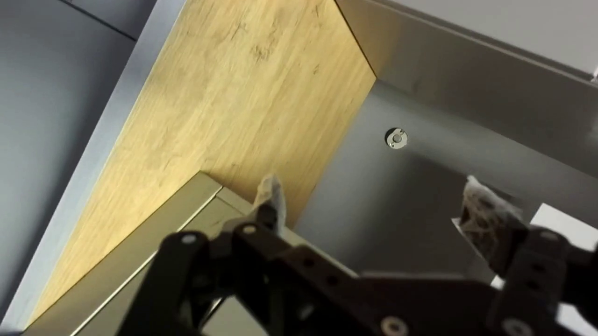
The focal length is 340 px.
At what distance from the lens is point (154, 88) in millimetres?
289

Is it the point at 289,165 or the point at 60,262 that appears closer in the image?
the point at 60,262

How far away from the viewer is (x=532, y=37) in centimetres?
33.5

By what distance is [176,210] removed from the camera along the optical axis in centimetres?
36.9

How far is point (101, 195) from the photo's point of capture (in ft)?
0.976

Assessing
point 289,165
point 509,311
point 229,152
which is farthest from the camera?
point 289,165

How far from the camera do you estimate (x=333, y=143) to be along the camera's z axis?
0.814 metres

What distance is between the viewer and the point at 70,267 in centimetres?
30.9

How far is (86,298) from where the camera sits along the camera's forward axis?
1.039 ft

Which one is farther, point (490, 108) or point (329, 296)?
point (490, 108)

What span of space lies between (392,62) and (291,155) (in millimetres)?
250

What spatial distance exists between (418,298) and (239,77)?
1.108ft

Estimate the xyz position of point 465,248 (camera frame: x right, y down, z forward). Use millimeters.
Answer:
(496, 240, 1033)

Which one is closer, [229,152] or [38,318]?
[38,318]

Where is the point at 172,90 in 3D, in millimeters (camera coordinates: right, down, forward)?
(-115, -70, 306)

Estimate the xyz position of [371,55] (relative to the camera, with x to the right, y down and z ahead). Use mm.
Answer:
(136, -218, 659)

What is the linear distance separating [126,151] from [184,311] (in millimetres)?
253

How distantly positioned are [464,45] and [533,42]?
7.5 cm

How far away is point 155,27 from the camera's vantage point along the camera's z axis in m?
0.270

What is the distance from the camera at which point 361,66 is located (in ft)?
2.315

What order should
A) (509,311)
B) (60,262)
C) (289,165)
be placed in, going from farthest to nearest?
(289,165)
(60,262)
(509,311)

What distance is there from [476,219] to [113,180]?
11.19 inches

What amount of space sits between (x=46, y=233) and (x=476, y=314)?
12.86 inches
